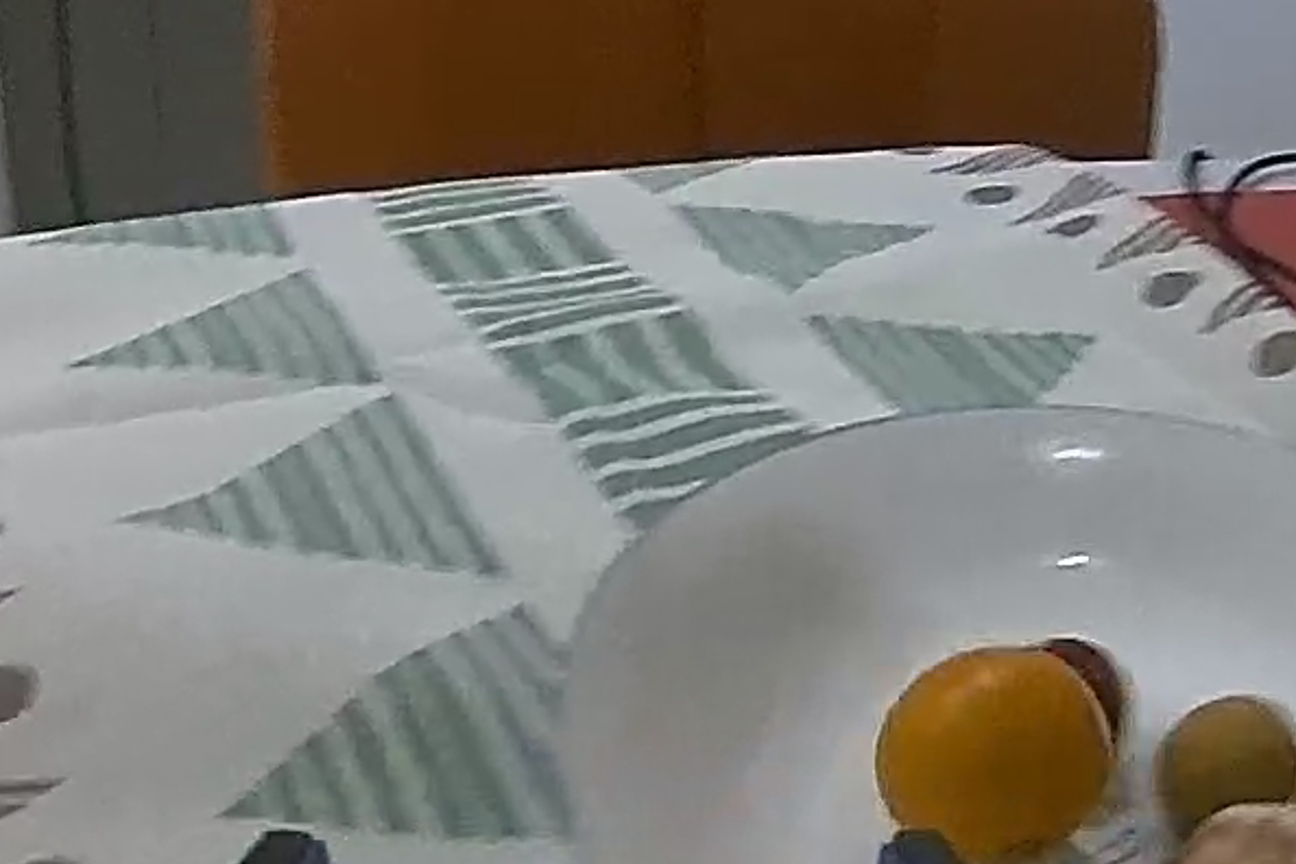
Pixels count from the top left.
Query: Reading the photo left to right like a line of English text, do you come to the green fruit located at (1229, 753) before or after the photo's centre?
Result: after
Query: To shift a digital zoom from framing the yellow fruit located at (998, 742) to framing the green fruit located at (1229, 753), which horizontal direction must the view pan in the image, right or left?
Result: right
